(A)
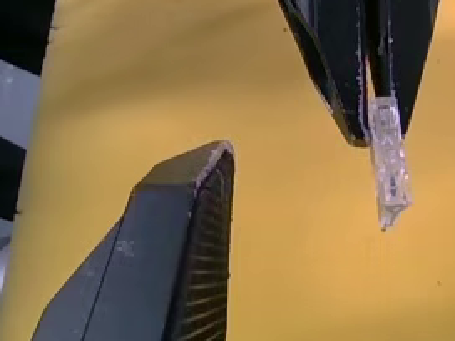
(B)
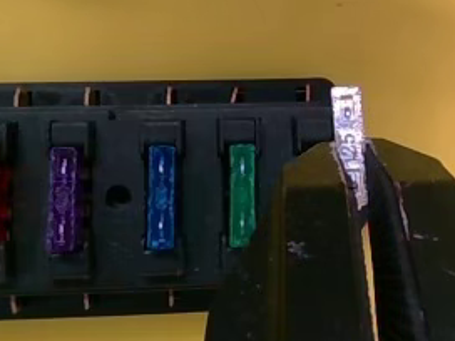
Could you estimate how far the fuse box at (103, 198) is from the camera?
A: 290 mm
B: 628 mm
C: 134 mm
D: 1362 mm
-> C
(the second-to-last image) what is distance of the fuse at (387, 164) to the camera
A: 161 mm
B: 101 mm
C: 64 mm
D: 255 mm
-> B
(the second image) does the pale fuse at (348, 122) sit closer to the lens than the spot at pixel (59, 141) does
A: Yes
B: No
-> A
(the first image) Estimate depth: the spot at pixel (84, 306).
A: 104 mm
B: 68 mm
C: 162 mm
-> B
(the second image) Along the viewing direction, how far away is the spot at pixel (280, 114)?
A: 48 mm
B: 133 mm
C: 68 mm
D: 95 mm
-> B
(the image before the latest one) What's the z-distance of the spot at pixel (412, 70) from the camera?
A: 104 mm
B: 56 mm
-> A
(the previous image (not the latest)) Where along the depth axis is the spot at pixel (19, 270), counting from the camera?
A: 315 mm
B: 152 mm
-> A
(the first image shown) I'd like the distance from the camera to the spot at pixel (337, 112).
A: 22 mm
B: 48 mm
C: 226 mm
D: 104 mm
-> D
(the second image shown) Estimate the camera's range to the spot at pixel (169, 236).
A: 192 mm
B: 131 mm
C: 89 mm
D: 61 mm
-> B
